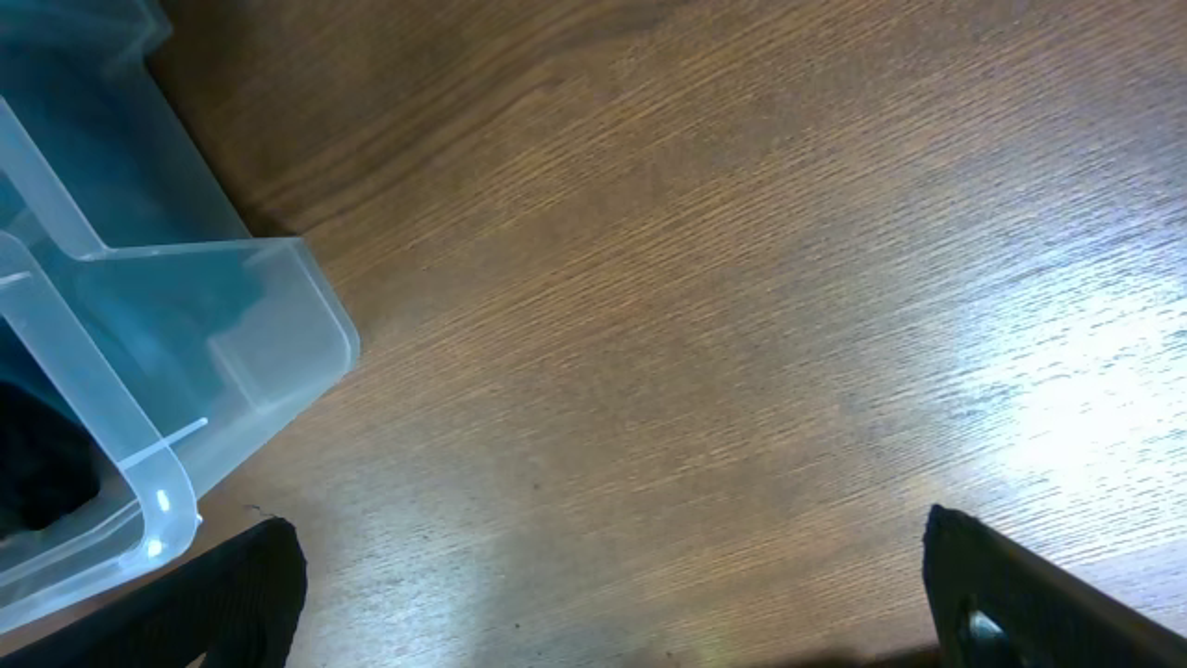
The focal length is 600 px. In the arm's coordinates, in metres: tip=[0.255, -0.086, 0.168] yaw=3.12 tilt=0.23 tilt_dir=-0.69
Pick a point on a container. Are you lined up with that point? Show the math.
Container: pixel (178, 334)
Spot straight below the gripper: (665, 297)
Offset right in the picture ≈ -0.191 m
Offset up in the picture ≈ -0.010 m
Picture right, in the arm's axes = (cos(yaw), sin(yaw)) = (cos(3.12), sin(3.12)) = (-1.000, 0.022)
Picture up, in the arm's axes = (-sin(yaw), cos(yaw)) = (-0.022, -1.000)
Move = offset right × picture right + offset up × picture up = -0.191 × (-1.000, 0.022) + (-0.010) × (-0.022, -1.000) = (0.191, 0.006) m
Goal = tip + move = (0.255, -0.086) + (0.191, 0.006) = (0.446, -0.080) m
Length of the move = √(0.191² + 0.006²) = 0.191 m
Lined up (within 0.02 m)? 0.191 ≥ 0.02, so no
